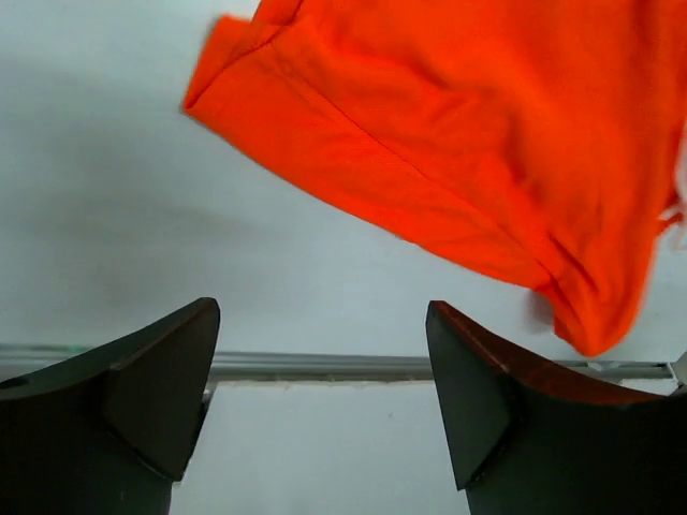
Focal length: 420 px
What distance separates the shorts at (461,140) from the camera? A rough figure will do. roughly 27 cm
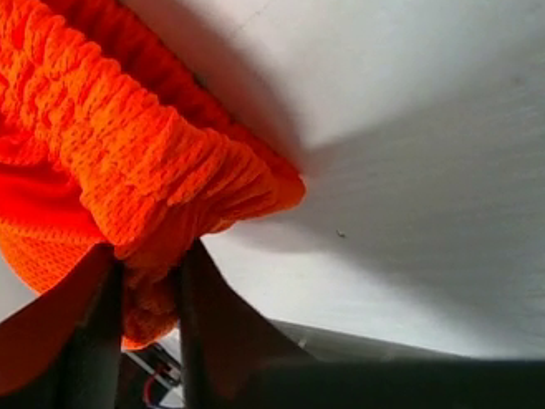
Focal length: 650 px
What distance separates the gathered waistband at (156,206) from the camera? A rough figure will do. roughly 12 cm
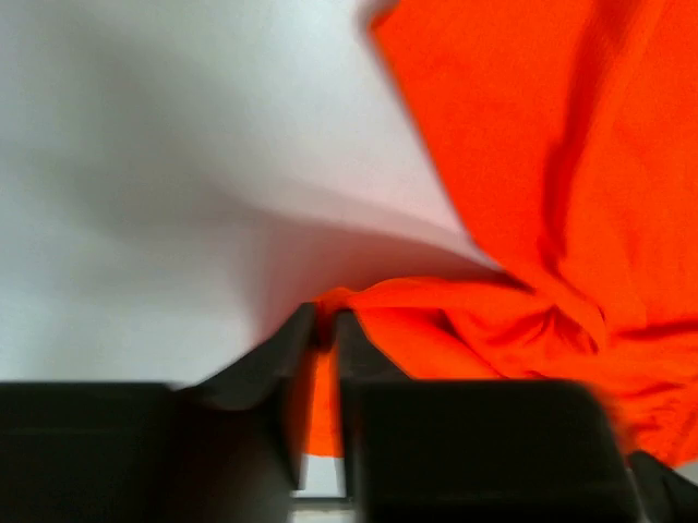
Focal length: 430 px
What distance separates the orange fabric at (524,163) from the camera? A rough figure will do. roughly 17 cm
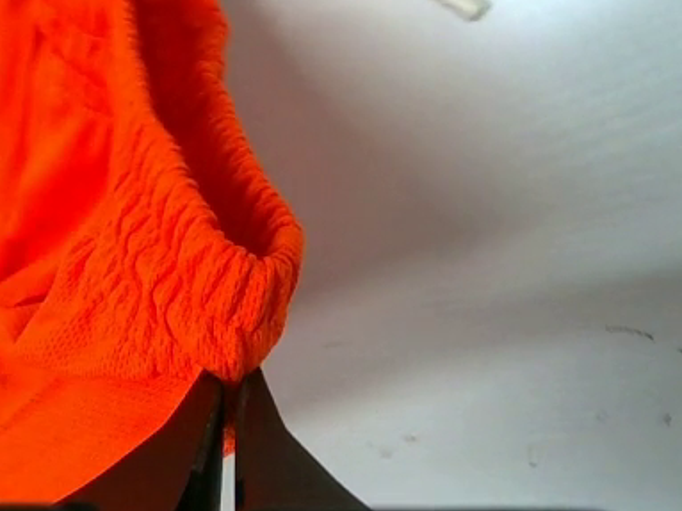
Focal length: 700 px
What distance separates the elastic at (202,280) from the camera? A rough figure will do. roughly 16 cm
